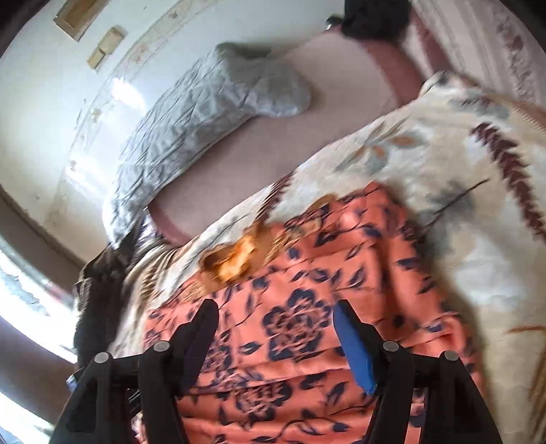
> distance camera pixel (x=239, y=175)
(in cm) Just the number.
48.0
> What is the depth value of pixel (x=109, y=224)? (in cm) Just the number.
50.7
> Quick one: pixel (x=250, y=181) nearer the lens than pixel (x=123, y=106)? Reply YES or NO.
YES
> Let me know the depth of pixel (x=302, y=154). (in cm) Just the number.
44.7
> Guess how far pixel (x=382, y=89) is from the lens. (in cm) Just the number.
35.2
> How far from the camera would you say pixel (x=382, y=82) is? (in cm) Just the number.
34.5
